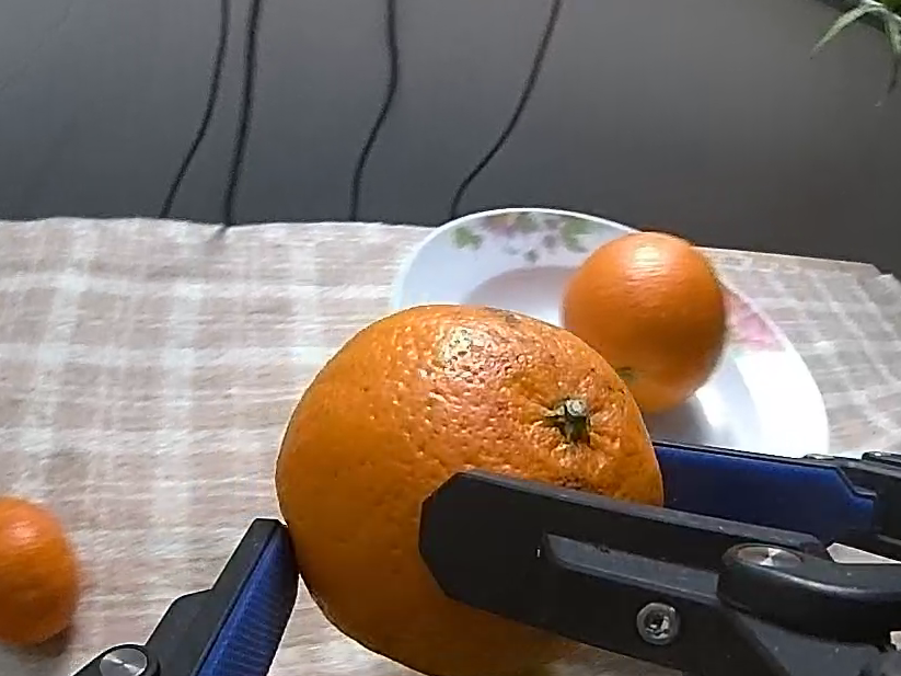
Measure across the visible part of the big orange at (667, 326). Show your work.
Physical size ~ 6.0 cm
Opposite edges: (597, 250), (710, 373)
Apparent size = sqrt((710 - 597)**2 + (373 - 250)**2) = 167 px
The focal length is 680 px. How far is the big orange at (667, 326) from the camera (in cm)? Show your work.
Distance = focal length * physical size / apparent size = 680 * 6.0 / 167 = 24.4 cm
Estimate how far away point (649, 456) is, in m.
0.118
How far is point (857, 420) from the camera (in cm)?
31.5
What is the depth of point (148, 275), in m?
0.253
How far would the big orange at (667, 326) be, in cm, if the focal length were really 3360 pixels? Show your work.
Distance = focal length * physical size / apparent size = 3360 * 6.0 / 167 = 120.7 cm
